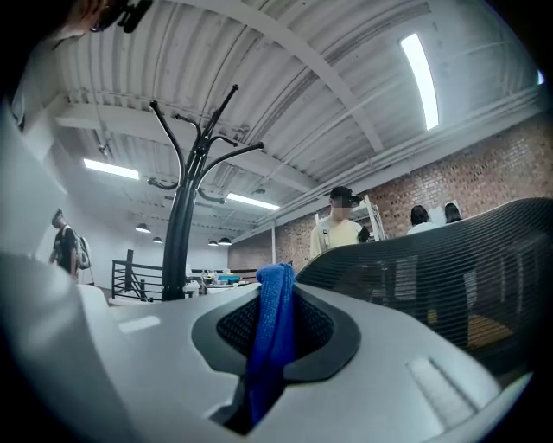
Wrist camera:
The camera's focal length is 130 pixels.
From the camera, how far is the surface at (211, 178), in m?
2.81 m
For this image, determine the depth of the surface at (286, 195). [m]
3.58 m
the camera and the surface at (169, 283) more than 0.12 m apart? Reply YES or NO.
YES
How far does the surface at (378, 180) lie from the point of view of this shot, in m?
2.13 m
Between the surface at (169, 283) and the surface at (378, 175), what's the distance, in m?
3.07 m
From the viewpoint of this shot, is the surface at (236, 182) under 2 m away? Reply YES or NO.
NO
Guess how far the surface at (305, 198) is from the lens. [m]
3.22 m
